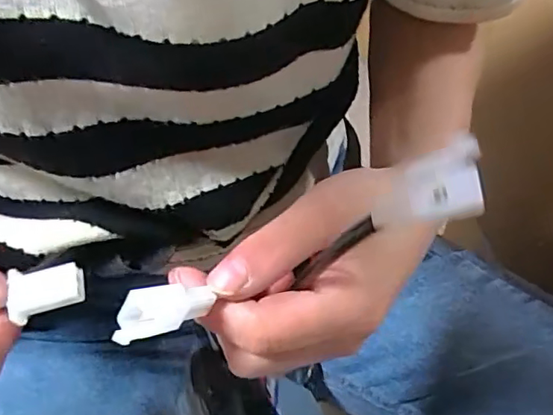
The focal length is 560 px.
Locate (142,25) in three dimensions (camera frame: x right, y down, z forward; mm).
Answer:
(-49, -66, 211)

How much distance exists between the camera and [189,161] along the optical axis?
0.929ft

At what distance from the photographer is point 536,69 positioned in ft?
1.489

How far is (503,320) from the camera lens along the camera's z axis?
35.3cm

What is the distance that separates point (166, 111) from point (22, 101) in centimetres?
5.7

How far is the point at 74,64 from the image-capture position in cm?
22.5

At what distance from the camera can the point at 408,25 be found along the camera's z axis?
0.291 metres

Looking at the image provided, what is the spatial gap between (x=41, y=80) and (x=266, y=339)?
0.138 metres

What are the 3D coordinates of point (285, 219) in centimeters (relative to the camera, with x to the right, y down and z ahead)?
(0.3, 0.4, 19.2)

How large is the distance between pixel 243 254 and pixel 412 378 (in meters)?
0.242

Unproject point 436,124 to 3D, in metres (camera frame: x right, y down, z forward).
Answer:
(0.073, -0.038, 0.256)

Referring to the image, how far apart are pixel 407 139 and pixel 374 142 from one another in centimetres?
4.1

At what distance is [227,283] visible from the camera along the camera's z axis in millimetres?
181

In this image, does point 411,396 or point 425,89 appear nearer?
point 425,89

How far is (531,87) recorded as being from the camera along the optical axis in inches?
18.02

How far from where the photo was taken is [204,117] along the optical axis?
0.831 feet

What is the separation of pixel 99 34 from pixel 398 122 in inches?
5.33

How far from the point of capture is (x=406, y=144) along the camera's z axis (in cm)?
25.0

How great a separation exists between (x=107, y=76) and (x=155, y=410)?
0.251 m
